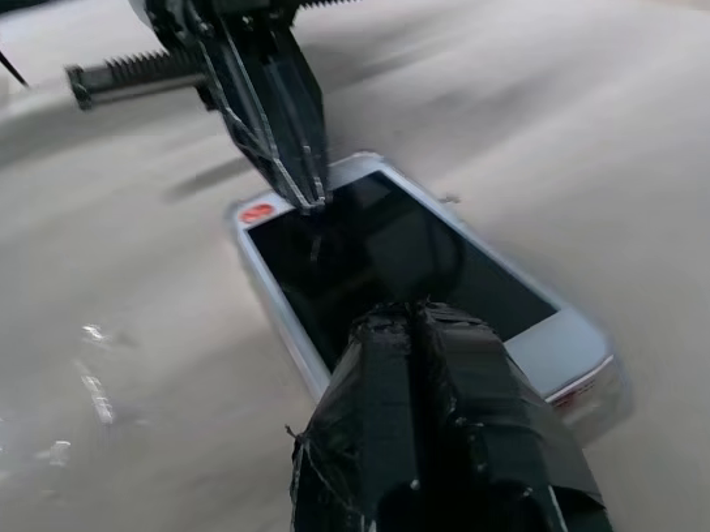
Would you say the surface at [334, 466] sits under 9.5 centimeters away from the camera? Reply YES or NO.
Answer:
YES
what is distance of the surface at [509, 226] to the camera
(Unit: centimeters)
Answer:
13.9 centimeters
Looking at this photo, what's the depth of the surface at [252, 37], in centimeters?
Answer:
16.5 centimeters
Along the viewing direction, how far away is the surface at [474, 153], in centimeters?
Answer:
16.9 centimeters
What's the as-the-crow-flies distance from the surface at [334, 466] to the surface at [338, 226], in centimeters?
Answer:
9.8 centimeters
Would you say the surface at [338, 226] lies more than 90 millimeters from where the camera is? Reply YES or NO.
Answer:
YES
